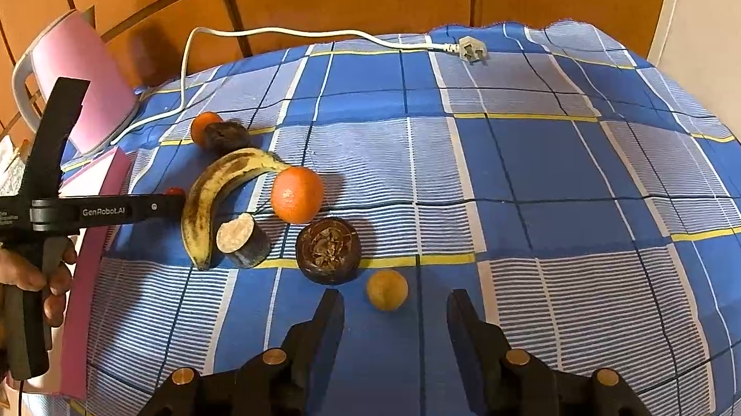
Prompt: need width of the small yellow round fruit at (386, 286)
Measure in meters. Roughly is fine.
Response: Close to 0.02 meters.

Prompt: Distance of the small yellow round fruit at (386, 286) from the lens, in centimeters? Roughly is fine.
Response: Somewhere near 17 centimeters.

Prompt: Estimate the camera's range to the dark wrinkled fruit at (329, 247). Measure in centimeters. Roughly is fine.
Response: It's roughly 19 centimeters from the lens.

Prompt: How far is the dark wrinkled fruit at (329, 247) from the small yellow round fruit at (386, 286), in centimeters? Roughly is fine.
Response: Looks like 4 centimeters.

